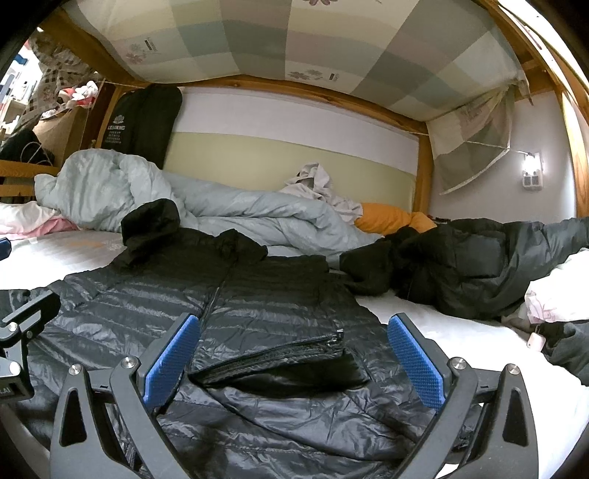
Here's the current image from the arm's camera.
Tell me the distance from the viewpoint to the surface at (216, 388). Answer: 143 mm
Find which of the surface at (155, 121) and the surface at (306, 303) lies farther from the camera. Answer: the surface at (155, 121)
how far is the surface at (155, 121) from the surface at (413, 207) in real life Answer: 1552 mm
the depth at the surface at (413, 207)? Answer: 1201 mm
